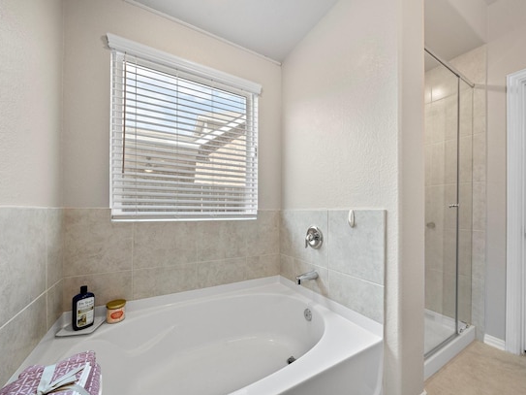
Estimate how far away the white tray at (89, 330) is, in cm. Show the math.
Endpoints: (55, 334), (103, 322)
Physical span: about 25.2 cm
Apparent span = sqrt((103 - 55)^2 + (334 - 322)^2) = 49 px
Focal length: about 220 px
Distance = focal length * physical span / apparent span = 220 * 25.2 / 49 = 113.1 cm
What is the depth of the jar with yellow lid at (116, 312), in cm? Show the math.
Endpoints: (116, 299), (116, 323)
Physical span: about 13.3 cm
Apparent span = 323 - 299 = 24 px
Distance = focal length * physical span / apparent span = 220 * 13.3 / 24 = 121.9 cm
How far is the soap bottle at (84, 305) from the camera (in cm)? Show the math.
Endpoints: (83, 285), (83, 329)
Physical span: about 22.7 cm
Apparent span = 329 - 285 = 44 px
Distance = focal length * physical span / apparent span = 220 * 22.7 / 44 = 113.5 cm
